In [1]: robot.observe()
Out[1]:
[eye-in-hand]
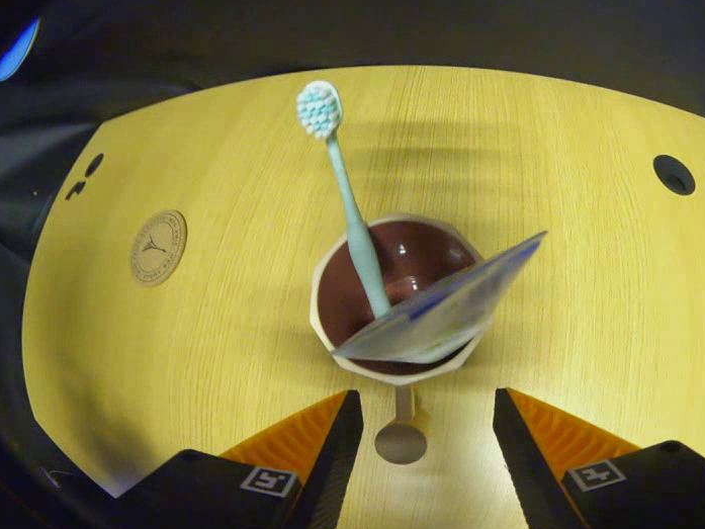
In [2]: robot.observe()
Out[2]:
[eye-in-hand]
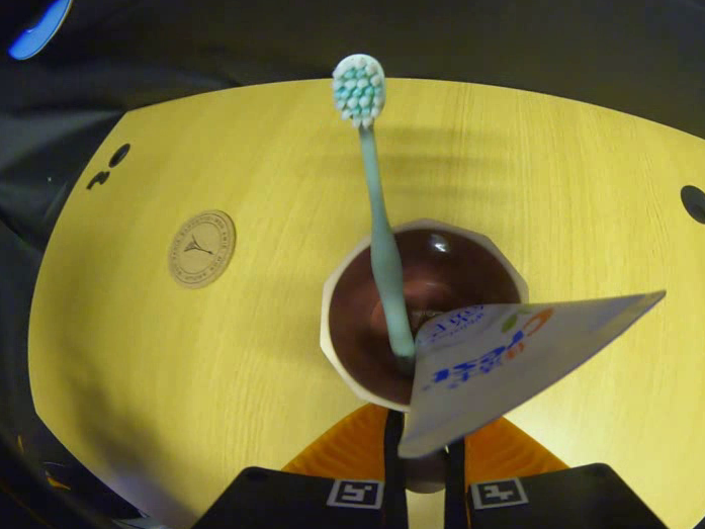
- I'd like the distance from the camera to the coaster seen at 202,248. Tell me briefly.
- Close to 326 millimeters.
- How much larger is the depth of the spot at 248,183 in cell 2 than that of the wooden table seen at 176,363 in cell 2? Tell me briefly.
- 53 millimeters behind.
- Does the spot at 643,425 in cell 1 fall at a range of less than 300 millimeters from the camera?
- Yes
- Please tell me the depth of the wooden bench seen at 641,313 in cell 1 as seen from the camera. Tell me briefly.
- I'd say 172 millimeters.
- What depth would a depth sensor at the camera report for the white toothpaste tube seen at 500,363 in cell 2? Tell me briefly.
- The white toothpaste tube seen at 500,363 in cell 2 sits about 68 millimeters away.
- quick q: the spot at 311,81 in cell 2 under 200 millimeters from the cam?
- No
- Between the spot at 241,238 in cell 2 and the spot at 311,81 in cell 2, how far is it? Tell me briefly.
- Best guess: 269 millimeters.
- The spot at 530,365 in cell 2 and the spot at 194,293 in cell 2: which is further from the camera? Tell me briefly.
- The more distant is the spot at 194,293 in cell 2.
